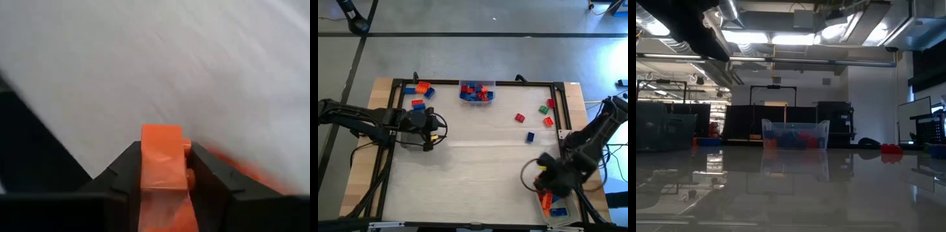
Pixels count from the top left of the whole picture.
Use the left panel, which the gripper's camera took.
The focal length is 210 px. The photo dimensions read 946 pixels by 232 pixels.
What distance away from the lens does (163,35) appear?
0.793ft

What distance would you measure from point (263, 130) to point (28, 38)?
1.115 feet

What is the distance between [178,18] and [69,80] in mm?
167

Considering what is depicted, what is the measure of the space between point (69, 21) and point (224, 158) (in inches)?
10.49

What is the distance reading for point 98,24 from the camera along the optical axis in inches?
10.40

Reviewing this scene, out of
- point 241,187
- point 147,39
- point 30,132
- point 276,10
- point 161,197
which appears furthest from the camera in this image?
point 30,132

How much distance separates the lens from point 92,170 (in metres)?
0.302

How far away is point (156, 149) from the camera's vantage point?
0.100 meters

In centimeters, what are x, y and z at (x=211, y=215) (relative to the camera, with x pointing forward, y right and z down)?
(7.8, 2.1, 3.7)

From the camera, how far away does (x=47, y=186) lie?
0.337 metres

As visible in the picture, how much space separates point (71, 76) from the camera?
0.289m

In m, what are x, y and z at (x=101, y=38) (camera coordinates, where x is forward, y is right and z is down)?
(0.266, -0.069, -0.100)

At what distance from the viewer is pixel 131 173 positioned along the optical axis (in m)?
0.069

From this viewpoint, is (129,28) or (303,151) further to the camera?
(129,28)

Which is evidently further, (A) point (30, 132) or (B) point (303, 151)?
(A) point (30, 132)

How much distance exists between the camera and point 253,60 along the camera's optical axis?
218 millimetres

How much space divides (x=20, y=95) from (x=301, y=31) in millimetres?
376
